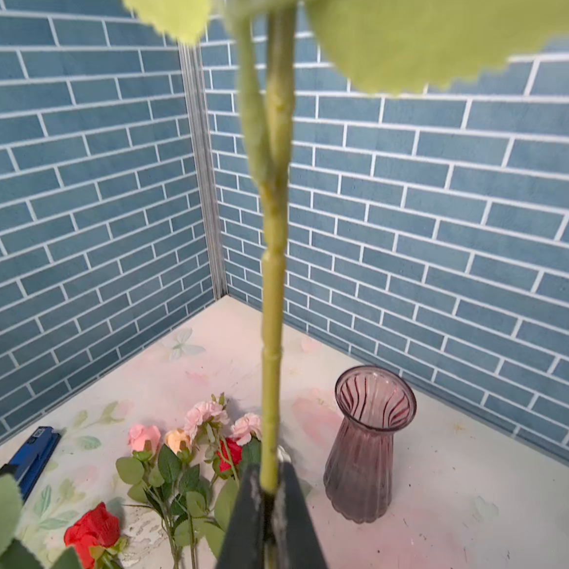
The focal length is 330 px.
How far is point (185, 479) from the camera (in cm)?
53.1
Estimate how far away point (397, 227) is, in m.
0.605
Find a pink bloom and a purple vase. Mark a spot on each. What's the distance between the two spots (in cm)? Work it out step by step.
Pink bloom: pixel (245, 427), depth ≈ 56.4 cm
Purple vase: pixel (357, 455), depth ≈ 44.3 cm
Gap across the image ≈ 15.6 cm
Depth gap = 56.4 − 44.3 = 12.1 cm
Distance = √(gap across the image² + depth gap²) = √(15.6² + 12.1²) = 19.7 cm
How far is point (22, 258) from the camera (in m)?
0.606
